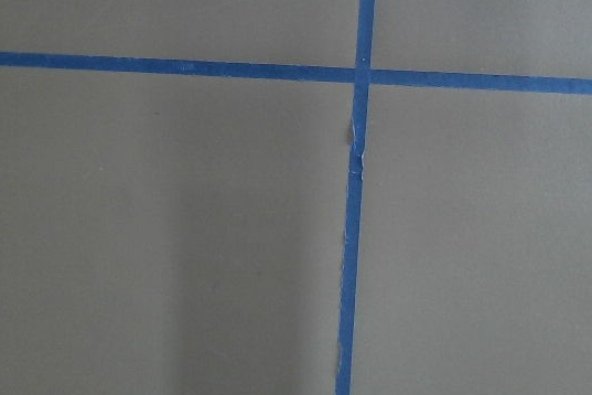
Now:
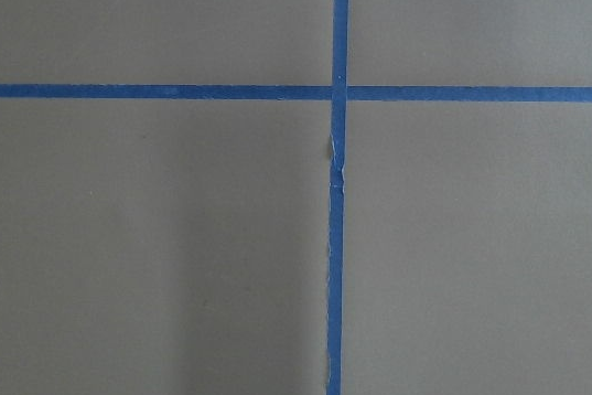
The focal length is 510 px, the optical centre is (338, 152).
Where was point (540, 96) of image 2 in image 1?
[570, 88]
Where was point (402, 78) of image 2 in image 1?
[429, 64]
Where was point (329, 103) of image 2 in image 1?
[351, 86]
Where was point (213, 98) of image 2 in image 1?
[231, 76]
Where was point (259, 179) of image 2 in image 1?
[276, 161]
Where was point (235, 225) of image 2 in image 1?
[249, 208]
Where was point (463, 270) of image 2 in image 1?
[482, 264]
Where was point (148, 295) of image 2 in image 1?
[156, 276]
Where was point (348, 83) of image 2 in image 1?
[372, 66]
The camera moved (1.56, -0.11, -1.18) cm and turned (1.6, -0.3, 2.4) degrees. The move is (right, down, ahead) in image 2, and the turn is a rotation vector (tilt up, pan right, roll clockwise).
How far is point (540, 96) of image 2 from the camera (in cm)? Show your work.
Same point in image 1: (570, 88)
Lens distortion: small
Corrected for the turn = (570, 88) rotated by (-1.6, 0.3, -2.4) degrees = (570, 93)
Parallax in x = 570 - 540 = 30 px
Pixels from centre = 570 - 338 = 232 px
Depth = (focal length × move right - pixels from centre × move ahead) / parallax = (510 × 1.56 - 232 × (-1.18)) / 30 = (795.6 - (-273.76)) / 30 = 1069.36 / 30 = 35.6 cm
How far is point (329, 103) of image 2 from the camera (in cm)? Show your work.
Same point in image 1: (351, 86)
Lens distortion: small
Corrected for the turn = (351, 86) rotated by (-1.6, 0.3, -2.4) degrees = (351, 100)
Parallax in x = 351 - 329 = 22 px
Pixels from centre = 351 - 338 = 13 px
Depth = (focal length × move right - pixels from centre × move ahead) / parallax = (510 × 1.56 - 13 × (-1.18)) / 22 = (795.6 - (-15.34)) / 22 = 810.94 / 22 = 36.9 cm
